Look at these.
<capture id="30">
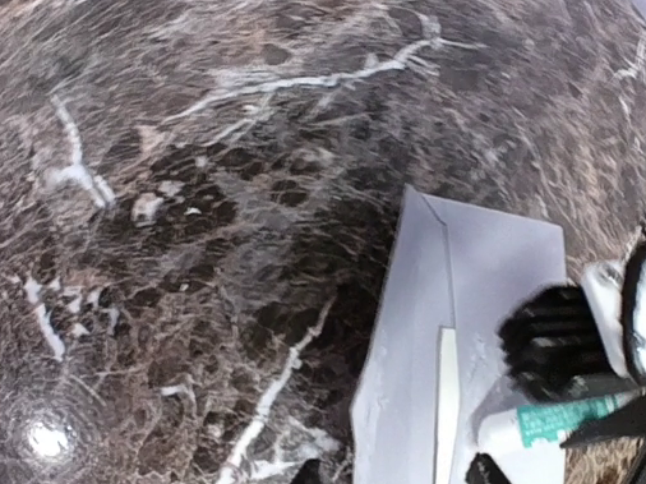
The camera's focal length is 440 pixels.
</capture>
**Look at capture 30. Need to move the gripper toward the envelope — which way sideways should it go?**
Right

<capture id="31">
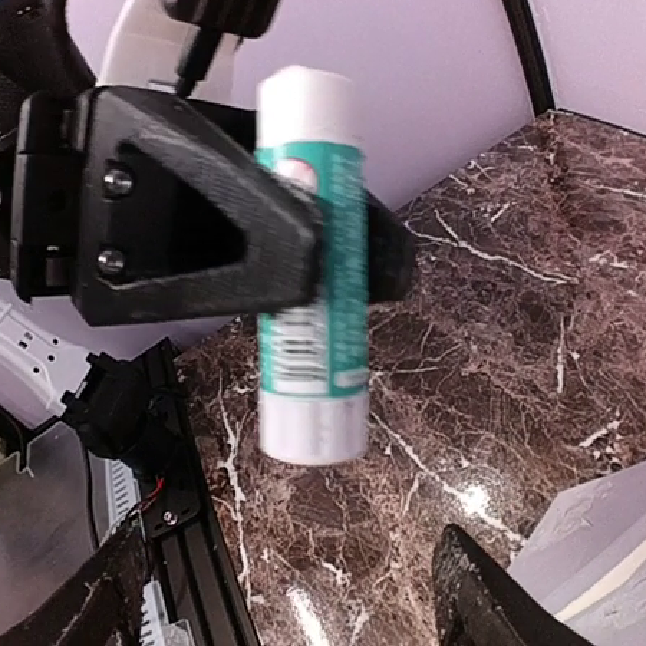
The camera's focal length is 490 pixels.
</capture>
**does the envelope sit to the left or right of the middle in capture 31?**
Right

